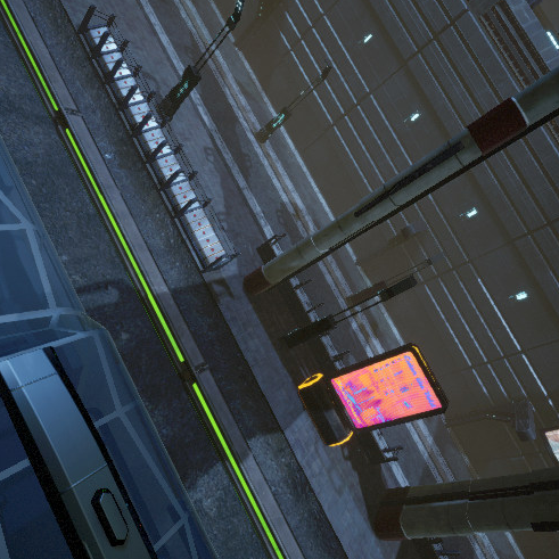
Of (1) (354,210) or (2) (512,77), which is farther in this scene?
(2) (512,77)

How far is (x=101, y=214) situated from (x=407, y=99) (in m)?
18.9

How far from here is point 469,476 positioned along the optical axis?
74.7 feet

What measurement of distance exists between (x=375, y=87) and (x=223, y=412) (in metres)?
21.3

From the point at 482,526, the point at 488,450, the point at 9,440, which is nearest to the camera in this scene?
the point at 9,440

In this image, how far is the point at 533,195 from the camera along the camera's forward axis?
19961 millimetres

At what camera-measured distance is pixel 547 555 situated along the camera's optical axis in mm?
22631

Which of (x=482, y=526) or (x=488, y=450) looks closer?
(x=482, y=526)

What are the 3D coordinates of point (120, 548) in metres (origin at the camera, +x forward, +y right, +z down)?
(3.25, -1.49, 2.51)

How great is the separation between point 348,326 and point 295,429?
811 centimetres

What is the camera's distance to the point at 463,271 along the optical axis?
2218 cm

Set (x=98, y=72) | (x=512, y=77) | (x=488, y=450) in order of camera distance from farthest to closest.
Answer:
(x=488, y=450)
(x=512, y=77)
(x=98, y=72)

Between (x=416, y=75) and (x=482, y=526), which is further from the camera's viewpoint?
(x=416, y=75)

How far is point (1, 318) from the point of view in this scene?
13.7 feet

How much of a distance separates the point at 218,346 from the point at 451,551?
534 inches

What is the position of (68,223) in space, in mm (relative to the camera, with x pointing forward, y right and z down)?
(11506, -6729, -1755)

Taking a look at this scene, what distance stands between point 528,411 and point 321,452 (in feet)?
45.2

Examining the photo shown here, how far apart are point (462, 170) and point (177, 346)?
10.4 metres

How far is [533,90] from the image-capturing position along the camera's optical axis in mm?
9167

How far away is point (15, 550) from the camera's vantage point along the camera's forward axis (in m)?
4.19

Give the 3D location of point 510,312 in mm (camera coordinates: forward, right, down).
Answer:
(21495, 13392, 1970)

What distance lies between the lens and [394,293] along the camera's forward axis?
40.5 ft

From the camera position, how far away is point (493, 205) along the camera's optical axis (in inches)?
822
